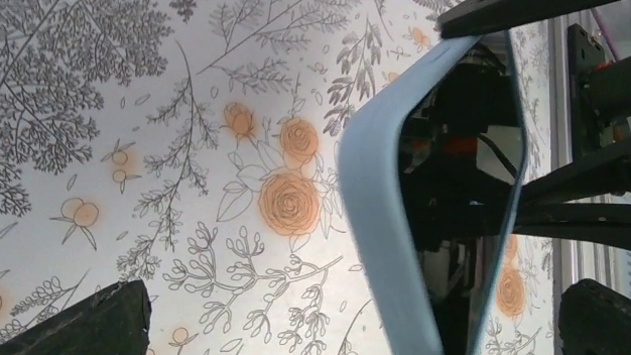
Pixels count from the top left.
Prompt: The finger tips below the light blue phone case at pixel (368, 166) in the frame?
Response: Yes.

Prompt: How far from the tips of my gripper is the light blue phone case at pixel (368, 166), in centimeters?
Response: 3.3 centimeters.

